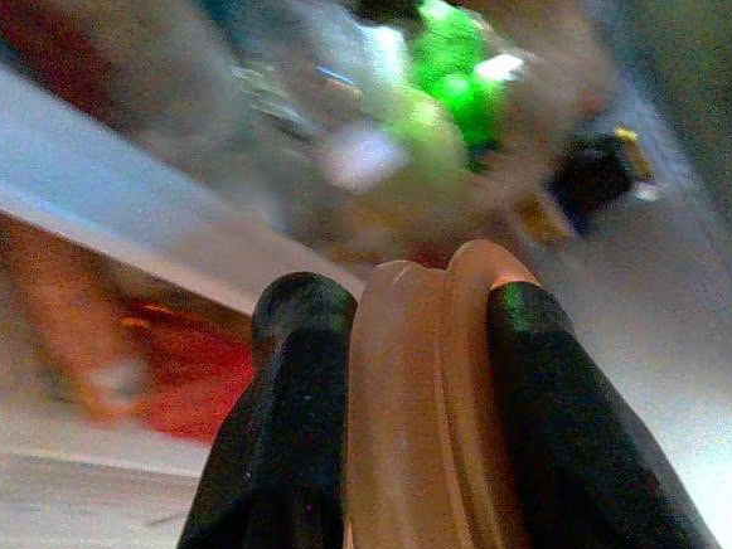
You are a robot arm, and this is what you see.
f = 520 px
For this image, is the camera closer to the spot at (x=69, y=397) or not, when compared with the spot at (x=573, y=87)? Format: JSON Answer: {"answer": true}
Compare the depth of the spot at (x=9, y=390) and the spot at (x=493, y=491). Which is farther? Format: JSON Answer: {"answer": "spot at (x=9, y=390)"}
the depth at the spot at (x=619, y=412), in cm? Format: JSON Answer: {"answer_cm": 6.1}
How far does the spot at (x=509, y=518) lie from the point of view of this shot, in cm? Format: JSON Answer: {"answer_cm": 6.1}
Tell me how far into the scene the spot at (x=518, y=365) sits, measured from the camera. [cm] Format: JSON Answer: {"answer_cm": 6.8}
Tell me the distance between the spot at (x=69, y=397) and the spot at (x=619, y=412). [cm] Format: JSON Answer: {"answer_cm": 30.3}
